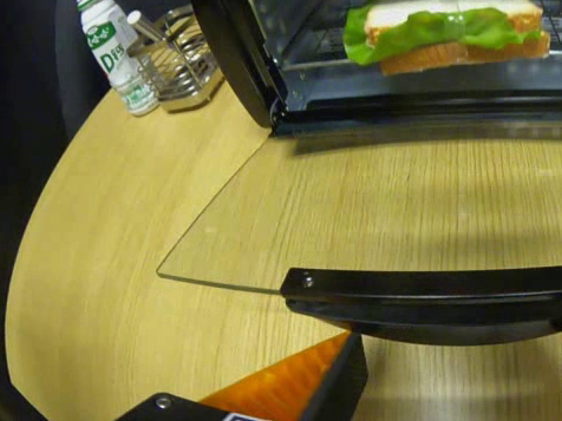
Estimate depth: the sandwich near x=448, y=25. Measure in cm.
17.0 cm

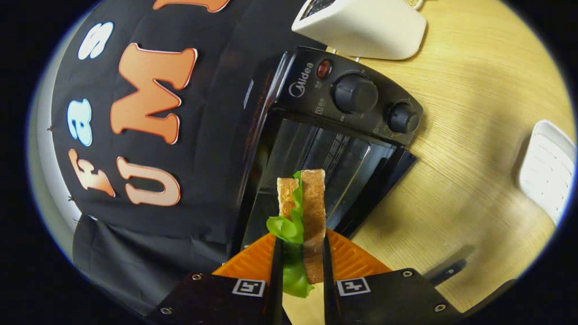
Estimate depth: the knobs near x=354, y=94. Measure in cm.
12.6 cm

